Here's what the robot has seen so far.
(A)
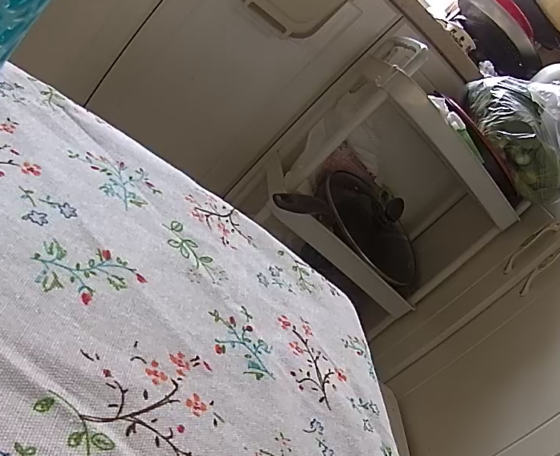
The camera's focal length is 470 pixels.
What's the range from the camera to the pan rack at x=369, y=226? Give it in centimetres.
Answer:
124.9 cm
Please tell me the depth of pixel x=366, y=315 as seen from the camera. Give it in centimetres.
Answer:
131.6 cm
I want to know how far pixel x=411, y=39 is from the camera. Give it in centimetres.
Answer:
105.1 cm
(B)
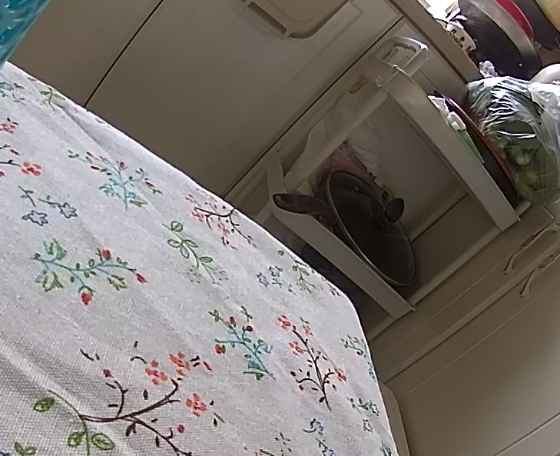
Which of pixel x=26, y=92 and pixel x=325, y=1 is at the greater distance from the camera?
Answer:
Pixel x=325, y=1
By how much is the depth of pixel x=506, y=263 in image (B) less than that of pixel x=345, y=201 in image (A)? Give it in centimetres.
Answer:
44.1 cm
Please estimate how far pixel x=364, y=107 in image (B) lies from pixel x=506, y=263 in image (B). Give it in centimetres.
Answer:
34.7 cm
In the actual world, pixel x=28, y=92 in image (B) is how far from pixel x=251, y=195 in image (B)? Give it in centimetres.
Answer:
67.4 cm
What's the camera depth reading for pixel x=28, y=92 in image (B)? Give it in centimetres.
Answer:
24.7 cm
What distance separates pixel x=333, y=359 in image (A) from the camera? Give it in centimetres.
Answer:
31.0 cm
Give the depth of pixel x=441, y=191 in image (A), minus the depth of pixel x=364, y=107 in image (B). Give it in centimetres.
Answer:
60.6 cm
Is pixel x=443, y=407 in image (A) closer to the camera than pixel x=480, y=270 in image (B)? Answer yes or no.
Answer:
No
